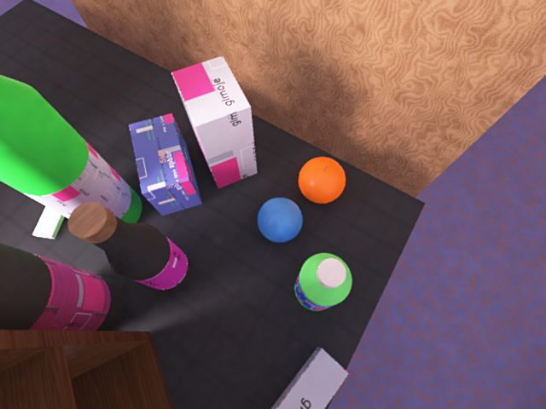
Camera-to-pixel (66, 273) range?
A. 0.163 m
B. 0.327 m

B. 0.327 m

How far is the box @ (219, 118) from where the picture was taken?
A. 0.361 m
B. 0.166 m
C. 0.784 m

A. 0.361 m

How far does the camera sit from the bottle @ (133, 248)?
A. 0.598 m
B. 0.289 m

B. 0.289 m

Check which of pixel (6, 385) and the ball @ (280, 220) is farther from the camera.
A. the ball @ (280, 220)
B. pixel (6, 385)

A. the ball @ (280, 220)

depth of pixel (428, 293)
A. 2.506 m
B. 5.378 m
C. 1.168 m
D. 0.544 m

C. 1.168 m

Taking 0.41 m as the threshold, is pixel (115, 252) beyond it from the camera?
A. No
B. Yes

A. No

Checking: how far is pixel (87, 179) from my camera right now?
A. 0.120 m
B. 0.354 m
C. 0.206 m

B. 0.354 m

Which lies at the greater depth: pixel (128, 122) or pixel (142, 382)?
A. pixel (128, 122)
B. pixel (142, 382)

A. pixel (128, 122)

